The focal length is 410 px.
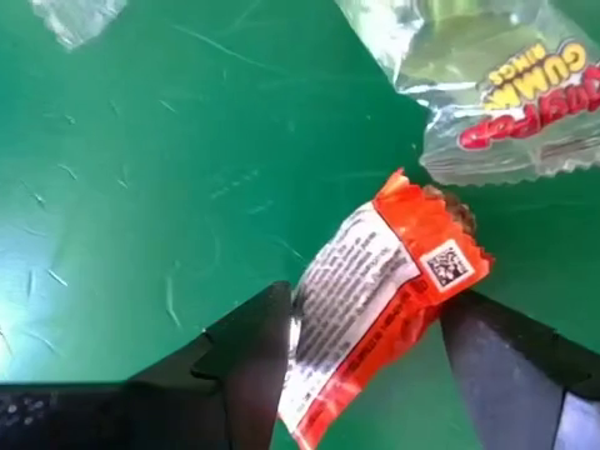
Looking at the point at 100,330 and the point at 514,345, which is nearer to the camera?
the point at 514,345

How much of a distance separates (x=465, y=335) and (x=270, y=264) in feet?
0.176

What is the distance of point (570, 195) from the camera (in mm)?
91

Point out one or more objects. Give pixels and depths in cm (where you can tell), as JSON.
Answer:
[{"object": "orange wrapped candy", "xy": [373, 294], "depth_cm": 8.8}, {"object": "clear wrapper scrap", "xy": [75, 15]}]

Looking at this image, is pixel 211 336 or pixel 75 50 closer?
pixel 211 336

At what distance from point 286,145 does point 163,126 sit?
3.1 centimetres

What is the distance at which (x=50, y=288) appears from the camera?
5.18 inches

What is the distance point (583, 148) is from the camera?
0.062m

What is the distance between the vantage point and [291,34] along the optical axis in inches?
3.49

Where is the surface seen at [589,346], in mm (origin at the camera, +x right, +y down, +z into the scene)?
(80, 34, 105)

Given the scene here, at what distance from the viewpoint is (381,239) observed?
8.7 cm

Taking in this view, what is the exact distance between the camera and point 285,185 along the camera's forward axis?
0.338 feet

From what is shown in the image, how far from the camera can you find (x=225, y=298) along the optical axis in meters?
0.121

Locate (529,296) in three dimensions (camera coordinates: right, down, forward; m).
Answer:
(0.061, 0.019, 0.103)

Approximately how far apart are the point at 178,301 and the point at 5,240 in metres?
0.055

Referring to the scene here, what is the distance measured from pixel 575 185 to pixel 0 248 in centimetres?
16.0

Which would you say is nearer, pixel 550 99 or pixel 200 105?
pixel 550 99

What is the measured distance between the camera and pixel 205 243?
0.375ft
